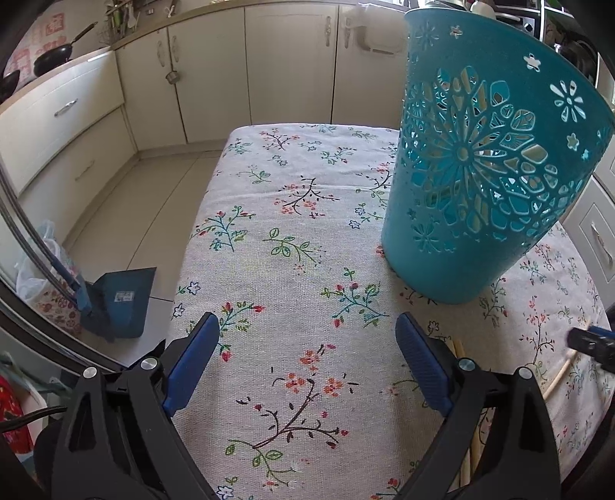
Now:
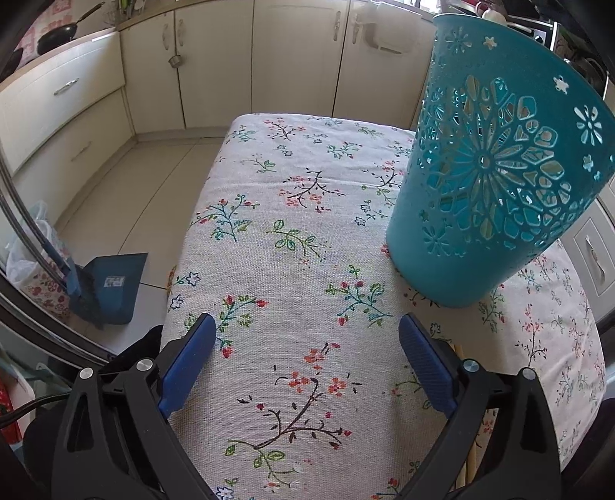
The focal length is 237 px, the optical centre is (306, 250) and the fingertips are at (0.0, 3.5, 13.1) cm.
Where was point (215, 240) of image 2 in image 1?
[214, 250]
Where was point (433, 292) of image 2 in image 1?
[430, 290]
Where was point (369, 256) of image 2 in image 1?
[364, 258]
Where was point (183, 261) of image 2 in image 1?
[184, 272]
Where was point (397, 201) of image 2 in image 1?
[388, 201]
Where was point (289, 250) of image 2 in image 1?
[284, 257]
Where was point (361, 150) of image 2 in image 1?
[356, 154]
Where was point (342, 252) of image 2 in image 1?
[337, 255]
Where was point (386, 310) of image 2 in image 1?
[382, 310]
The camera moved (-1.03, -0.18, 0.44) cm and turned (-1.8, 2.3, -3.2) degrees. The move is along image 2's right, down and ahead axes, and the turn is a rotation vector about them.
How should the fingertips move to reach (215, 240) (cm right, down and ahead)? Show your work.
Same point in image 1: (214, 250)
Lens distortion: too large to triangulate
Depth ≈ 15.3 cm
Right of the camera ≈ -6.2 cm
Down from the camera ≈ -0.7 cm
From the fingertips = (right, down, depth) - fingertips = (-6.2, -0.7, 15.3) - (0.0, 3.5, 13.1) = (-6.2, -4.2, 2.2) cm
Would the fingertips close on that exact spot? no
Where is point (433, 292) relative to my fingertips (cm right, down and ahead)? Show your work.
Same point in image 1: (430, 290)
Lens distortion: too large to triangulate
Depth ≈ 13.8 cm
Right of the camera ≈ 8.4 cm
Down from the camera ≈ 2.8 cm
From the fingertips = (right, down, depth) - fingertips = (8.4, 2.8, 13.8) - (0.0, 3.5, 13.1) = (8.4, -0.7, 0.7) cm
Would the fingertips close on that exact spot? no
